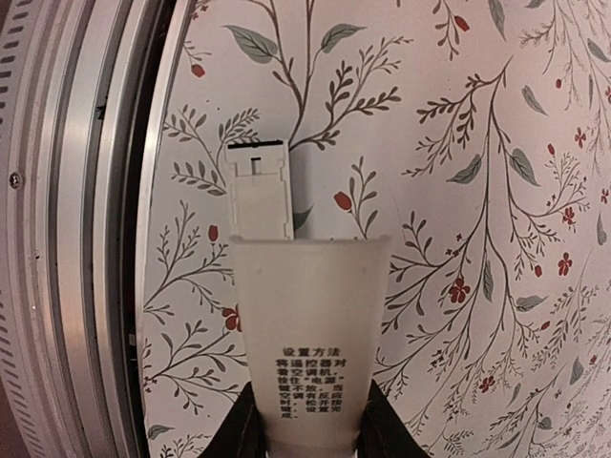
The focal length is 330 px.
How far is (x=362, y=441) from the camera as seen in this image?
73 mm

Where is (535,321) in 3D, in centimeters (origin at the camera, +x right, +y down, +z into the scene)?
(16.6, 6.9, 19.1)

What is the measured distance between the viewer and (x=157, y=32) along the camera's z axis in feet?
0.49

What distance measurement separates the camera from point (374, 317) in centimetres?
6.2

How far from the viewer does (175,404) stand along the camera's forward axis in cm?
18.3

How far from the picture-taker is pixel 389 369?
7.36 inches

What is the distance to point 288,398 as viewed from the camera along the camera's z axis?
70mm

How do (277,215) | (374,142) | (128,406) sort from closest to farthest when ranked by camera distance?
(277,215) → (374,142) → (128,406)

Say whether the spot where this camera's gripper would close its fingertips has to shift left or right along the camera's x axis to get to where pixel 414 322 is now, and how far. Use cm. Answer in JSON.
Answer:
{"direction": "right", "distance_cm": 6.3}

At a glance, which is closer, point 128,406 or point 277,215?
point 277,215

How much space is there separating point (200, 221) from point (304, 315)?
0.393 ft

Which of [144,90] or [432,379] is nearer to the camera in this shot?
[144,90]

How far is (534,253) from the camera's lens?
0.18 m

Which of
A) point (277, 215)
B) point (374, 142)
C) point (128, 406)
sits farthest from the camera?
point (128, 406)

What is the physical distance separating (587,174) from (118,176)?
31.2 cm

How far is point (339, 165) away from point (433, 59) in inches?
3.30

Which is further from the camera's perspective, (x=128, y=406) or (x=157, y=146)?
(x=128, y=406)

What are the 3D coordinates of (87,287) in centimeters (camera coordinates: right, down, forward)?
(-13.6, 3.8, 16.8)

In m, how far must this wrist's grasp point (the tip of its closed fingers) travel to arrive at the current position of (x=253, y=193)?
0.09

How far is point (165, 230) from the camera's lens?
165 millimetres

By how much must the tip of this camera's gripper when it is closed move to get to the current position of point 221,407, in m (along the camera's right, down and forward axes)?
(-0.057, 0.066, 0.092)

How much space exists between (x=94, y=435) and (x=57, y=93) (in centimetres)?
25.3

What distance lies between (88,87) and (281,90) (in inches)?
4.52

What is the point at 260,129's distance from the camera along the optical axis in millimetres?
160

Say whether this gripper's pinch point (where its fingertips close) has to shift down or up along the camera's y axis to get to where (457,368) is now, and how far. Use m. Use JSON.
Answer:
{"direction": "down", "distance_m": 0.044}

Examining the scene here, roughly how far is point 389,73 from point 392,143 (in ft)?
0.13

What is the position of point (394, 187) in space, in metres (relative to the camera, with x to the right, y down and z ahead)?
(0.047, -0.021, 0.169)
